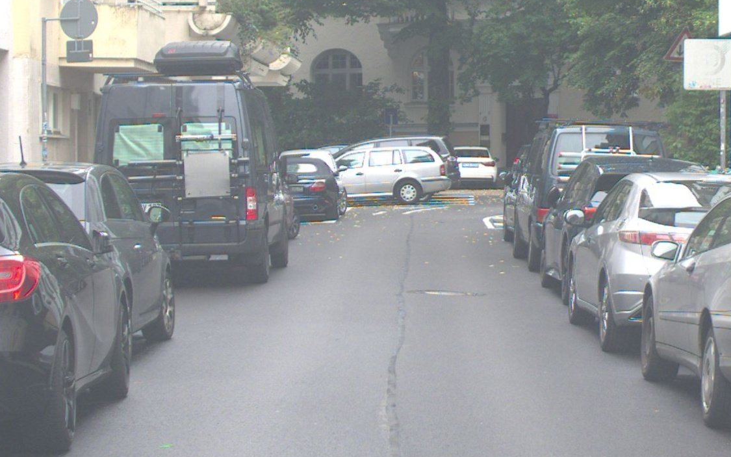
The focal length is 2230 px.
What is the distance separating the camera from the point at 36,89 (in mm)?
31759

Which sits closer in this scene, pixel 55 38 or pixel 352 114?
pixel 55 38

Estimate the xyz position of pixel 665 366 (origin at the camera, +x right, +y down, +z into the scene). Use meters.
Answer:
(2.13, 0.98, 15.82)

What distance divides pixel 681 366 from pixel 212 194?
1045cm

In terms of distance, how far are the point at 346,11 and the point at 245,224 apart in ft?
150

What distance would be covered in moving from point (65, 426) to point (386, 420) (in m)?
2.27

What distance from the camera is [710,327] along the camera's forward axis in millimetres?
13621

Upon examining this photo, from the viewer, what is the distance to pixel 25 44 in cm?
3116

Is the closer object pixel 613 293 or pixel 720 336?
pixel 720 336

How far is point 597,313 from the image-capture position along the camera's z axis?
2029 centimetres

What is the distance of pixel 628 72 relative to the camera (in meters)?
68.4

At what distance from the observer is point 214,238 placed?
25208mm

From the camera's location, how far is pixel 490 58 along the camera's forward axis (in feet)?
245

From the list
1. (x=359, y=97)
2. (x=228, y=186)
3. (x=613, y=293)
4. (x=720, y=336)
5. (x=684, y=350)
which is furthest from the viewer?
(x=359, y=97)

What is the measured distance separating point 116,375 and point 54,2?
1990cm

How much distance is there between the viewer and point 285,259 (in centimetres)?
2598

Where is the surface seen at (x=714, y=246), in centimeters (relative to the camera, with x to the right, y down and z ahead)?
(230, 12, 1467)

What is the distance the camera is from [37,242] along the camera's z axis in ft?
35.7

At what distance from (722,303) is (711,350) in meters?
1.50

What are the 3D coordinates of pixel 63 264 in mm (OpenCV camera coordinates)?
(-1472, 175, 10905)

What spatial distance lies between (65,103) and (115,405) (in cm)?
1905

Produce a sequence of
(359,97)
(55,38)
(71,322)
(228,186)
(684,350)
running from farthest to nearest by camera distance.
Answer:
1. (359,97)
2. (55,38)
3. (228,186)
4. (684,350)
5. (71,322)
